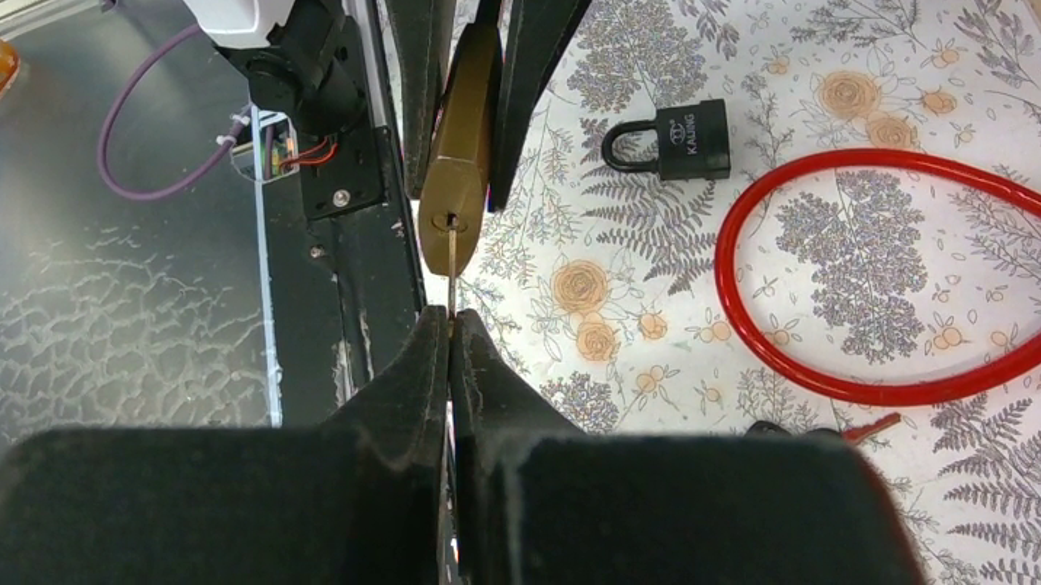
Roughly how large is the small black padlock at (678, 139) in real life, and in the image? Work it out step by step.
True size ≈ 8.6 cm
Edges: (604, 139), (727, 139)
Size in the image = 727 − 604 = 123 px
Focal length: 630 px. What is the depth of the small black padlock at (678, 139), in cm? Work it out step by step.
Depth = focal length × true size ÷ size in the image = 630 × 8.6 ÷ 123 = 44.0 cm
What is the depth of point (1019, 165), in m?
0.404
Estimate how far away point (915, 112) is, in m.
0.432
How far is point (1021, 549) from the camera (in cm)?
34.0
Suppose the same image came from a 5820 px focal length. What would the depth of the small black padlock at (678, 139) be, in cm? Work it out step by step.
Depth = focal length × true size ÷ size in the image = 5820 × 8.6 ÷ 123 = 406.9 cm
